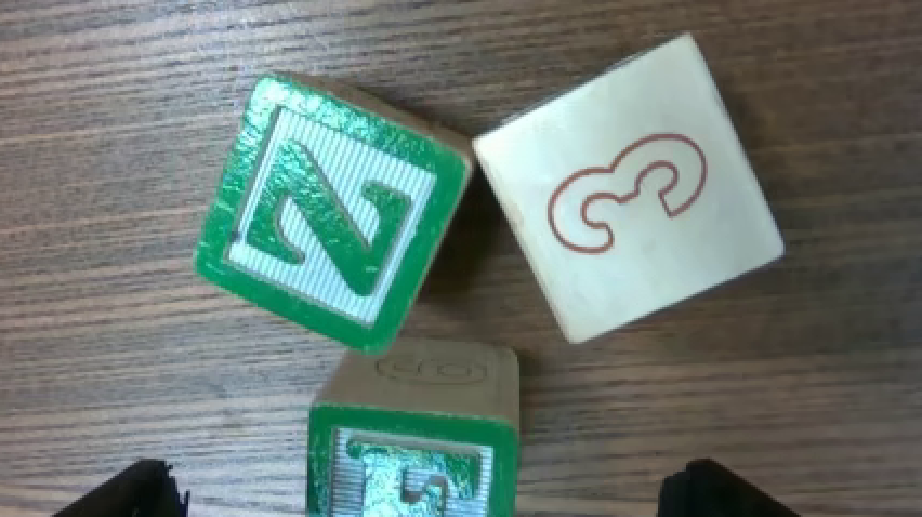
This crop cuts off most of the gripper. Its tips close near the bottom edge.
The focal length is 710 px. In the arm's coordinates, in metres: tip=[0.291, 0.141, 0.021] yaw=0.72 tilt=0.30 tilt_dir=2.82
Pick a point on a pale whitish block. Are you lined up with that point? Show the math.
Pale whitish block: at (615, 167)
Spot straight below the gripper: (427, 487)
Error right in the image ~ 0.023 m
Error up in the image ~ 0.045 m
Image right, in the arm's axes = (cos(yaw), sin(yaw)) = (cos(0.72), sin(0.72)) = (0.752, 0.659)
Image up, in the arm's axes = (-sin(yaw), cos(yaw)) = (-0.659, 0.752)
Move = error right * image right + error up * image up = 0.023 * (0.752, 0.659) + 0.045 * (-0.659, 0.752) = (-0.012, 0.049) m
Target = tip + move = (0.291, 0.141) + (-0.012, 0.049) = (0.279, 0.190) m
Distance to move = sqrt((-0.012)**2 + 0.049**2) = 0.050 m
Lined up (within 0.02 m)? 0.050 >= 0.02, so no
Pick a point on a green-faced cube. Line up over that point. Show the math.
Green-faced cube: at (347, 178)
Spot straight below the gripper: (427, 487)
Error right in the image ~ -0.011 m
Error up in the image ~ 0.043 m
Image right, in the arm's axes = (cos(yaw), sin(yaw)) = (cos(0.72), sin(0.72)) = (0.752, 0.659)
Image up, in the arm's axes = (-sin(yaw), cos(yaw)) = (-0.659, 0.752)
Move = error right * image right + error up * image up = -0.011 * (0.752, 0.659) + 0.043 * (-0.659, 0.752) = (-0.037, 0.025) m
Target = tip + move = (0.291, 0.141) + (-0.037, 0.025) = (0.254, 0.166) m
Distance to move = sqrt((-0.037)**2 + 0.025**2) = 0.045 m
Lined up before the move (within 0.02 m)? 0.045 >= 0.02, so no
